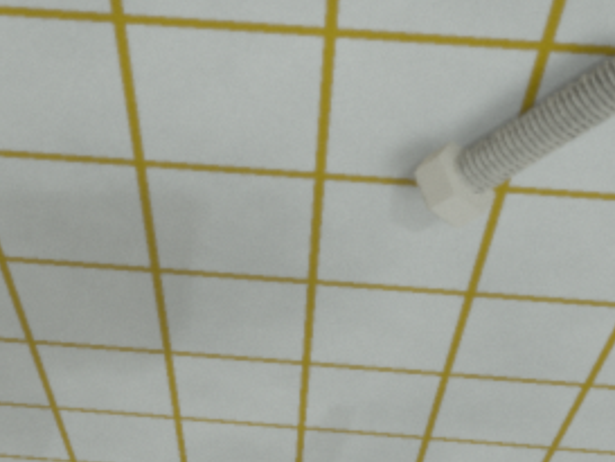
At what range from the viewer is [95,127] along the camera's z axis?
16.1 centimetres

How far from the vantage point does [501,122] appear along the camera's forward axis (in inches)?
6.08

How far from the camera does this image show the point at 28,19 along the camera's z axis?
0.14 m

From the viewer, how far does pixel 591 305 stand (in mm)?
194

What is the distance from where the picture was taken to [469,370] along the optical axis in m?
0.22

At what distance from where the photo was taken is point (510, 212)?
17.2cm

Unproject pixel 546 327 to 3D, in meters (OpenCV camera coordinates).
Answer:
(0.052, 0.021, 0.201)

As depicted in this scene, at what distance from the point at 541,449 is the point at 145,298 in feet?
0.38

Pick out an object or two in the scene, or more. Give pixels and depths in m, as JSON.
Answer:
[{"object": "bolt", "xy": [530, 138], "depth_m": 0.144}]

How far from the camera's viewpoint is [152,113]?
158 mm

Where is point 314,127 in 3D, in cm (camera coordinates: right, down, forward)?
(0.1, -1.8, 15.8)

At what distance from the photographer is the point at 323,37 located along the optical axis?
0.14 metres
